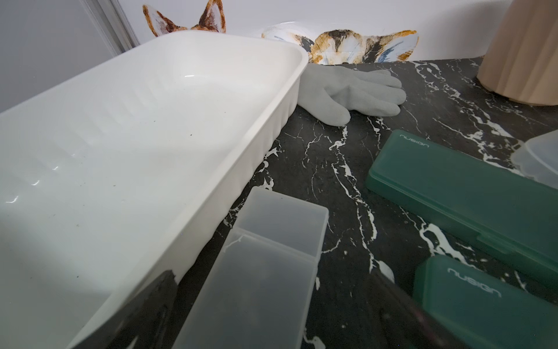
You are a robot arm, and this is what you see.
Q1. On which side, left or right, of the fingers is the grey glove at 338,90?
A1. Hmm, right.

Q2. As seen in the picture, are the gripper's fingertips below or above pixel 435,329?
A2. In the picture, the gripper's fingertips are above pixel 435,329.

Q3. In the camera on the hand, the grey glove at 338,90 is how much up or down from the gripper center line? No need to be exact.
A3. Should be 6 centimeters up.

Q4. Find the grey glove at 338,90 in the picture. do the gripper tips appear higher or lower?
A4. In the picture, the gripper tips appear lower than the grey glove at 338,90.

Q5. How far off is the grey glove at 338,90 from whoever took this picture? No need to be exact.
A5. Close to 27 centimeters.

